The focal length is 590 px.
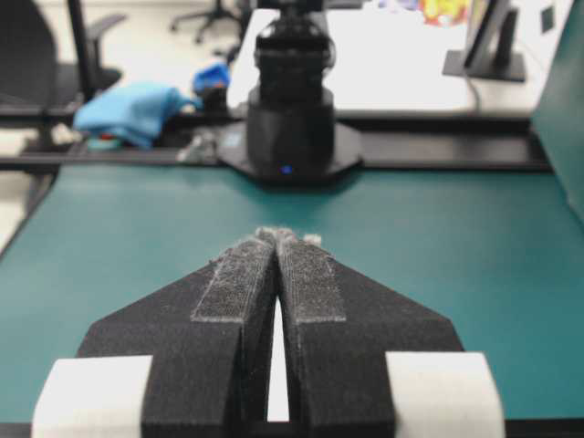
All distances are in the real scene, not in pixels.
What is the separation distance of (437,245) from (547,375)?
0.211 meters

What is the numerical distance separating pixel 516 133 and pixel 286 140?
41.4 cm

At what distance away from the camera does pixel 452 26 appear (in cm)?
137.4

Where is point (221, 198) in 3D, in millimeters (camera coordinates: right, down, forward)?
(-87, -38, 767)

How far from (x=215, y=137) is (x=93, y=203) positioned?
21.3 cm

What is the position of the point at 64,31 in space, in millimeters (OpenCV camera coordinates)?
(-1075, -941, 2842)

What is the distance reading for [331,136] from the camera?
0.779 metres

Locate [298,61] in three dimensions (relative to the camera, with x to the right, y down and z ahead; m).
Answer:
(0.012, -0.186, 0.663)

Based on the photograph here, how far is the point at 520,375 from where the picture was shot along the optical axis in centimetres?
51.9

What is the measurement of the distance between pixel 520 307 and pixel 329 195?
0.932 ft

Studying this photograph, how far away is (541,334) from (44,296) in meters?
0.485

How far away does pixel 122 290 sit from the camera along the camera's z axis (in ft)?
1.967

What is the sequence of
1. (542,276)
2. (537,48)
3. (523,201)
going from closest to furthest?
1. (542,276)
2. (523,201)
3. (537,48)

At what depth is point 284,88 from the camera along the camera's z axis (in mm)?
696

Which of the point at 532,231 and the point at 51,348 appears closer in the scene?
the point at 51,348

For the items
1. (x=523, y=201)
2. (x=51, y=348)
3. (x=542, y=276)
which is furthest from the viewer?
(x=523, y=201)

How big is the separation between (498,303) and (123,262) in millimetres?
396

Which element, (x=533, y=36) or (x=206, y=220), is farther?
(x=533, y=36)

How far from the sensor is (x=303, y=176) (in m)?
0.759

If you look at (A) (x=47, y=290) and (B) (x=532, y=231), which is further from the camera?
(B) (x=532, y=231)

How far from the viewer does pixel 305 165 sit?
769 mm

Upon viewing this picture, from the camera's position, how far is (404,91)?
1010 mm

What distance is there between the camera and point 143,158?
32.86 inches
